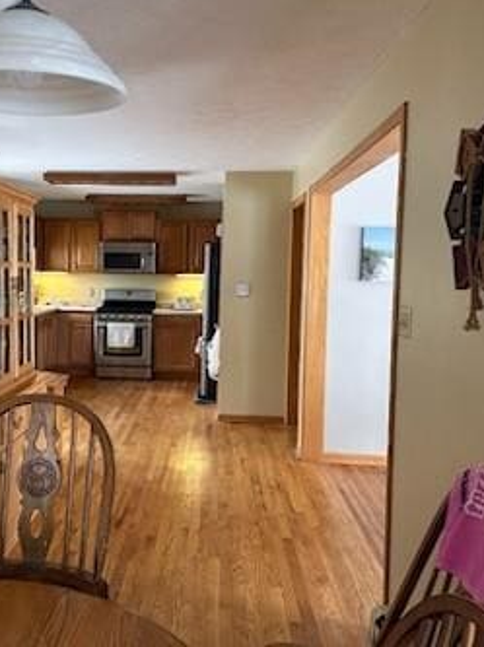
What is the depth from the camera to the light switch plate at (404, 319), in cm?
220.9
